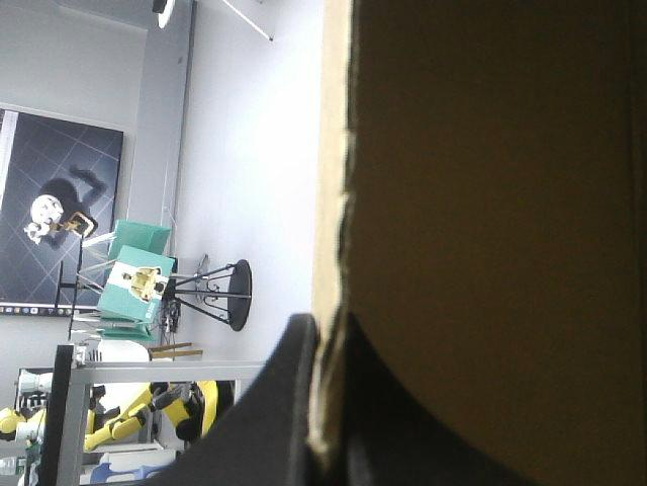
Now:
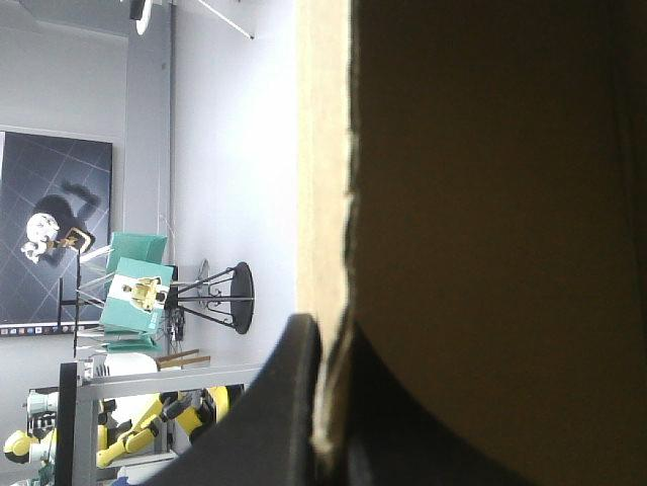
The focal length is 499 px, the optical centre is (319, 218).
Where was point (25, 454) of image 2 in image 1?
[12, 432]
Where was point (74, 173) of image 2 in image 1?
[83, 158]
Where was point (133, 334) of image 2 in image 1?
[129, 322]
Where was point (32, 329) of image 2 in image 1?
[28, 309]
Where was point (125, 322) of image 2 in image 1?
[122, 309]
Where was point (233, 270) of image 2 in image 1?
[233, 267]
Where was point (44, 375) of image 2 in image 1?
[36, 355]
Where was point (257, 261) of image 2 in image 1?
[257, 260]
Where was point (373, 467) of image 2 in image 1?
on the gripper
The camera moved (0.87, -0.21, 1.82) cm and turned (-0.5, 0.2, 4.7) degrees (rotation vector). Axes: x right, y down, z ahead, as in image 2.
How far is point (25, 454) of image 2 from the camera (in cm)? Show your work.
Match in image 1: (12, 432)
Lens distortion: small
Corrected for the turn = (12, 432) rotated by (0.5, -0.2, -4.7) degrees = (29, 452)
Parallax in x = 29 - 25 = 4 px, too small to triangulate
Estimated depth ~ 242.3 cm
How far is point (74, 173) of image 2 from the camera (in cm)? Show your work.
Match in image 1: (83, 158)
Lens distortion: small
Corrected for the turn = (83, 158) rotated by (0.5, -0.2, -4.7) degrees = (76, 173)
Parallax in x = 76 - 74 = 2 px, too small to triangulate
Estimated depth ~ 399.6 cm
